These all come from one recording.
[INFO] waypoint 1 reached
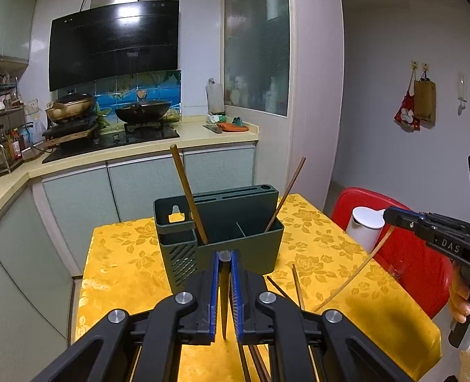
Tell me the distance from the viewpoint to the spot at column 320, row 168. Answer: 101cm
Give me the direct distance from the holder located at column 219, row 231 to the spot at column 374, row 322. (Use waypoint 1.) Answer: 35cm
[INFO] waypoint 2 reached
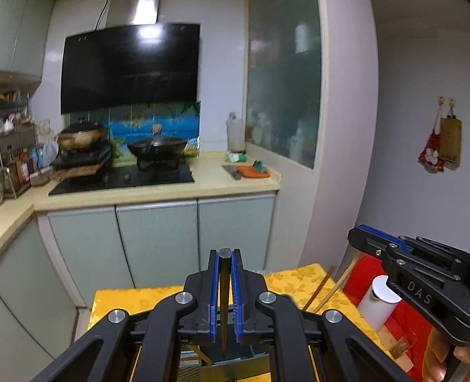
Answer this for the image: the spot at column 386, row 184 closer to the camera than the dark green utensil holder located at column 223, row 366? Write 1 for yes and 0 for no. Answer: 0
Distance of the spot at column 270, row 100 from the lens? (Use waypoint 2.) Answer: 106cm
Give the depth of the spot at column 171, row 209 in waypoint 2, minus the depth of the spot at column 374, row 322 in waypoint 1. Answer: 61cm
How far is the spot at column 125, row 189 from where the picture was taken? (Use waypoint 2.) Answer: 84cm
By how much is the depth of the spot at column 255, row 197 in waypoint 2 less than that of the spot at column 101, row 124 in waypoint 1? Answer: 19cm
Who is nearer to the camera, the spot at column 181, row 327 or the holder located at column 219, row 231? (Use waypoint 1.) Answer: The spot at column 181, row 327
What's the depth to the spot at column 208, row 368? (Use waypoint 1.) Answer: 23cm
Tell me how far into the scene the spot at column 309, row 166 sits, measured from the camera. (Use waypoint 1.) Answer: 97cm
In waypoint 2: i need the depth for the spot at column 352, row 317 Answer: 41cm
